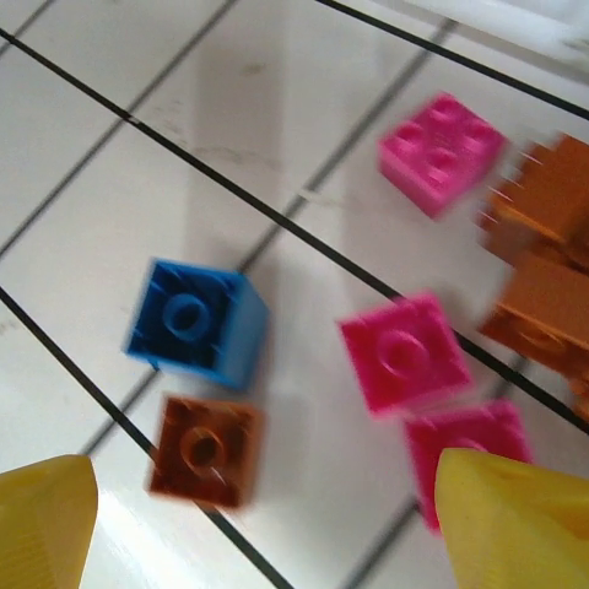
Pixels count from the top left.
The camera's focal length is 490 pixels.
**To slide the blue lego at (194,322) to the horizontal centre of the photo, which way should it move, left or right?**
right

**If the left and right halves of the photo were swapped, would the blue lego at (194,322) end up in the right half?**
yes

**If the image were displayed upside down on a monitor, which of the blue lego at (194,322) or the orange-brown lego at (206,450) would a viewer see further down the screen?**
the blue lego

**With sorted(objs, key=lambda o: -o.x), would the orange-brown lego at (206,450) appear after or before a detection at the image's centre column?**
after

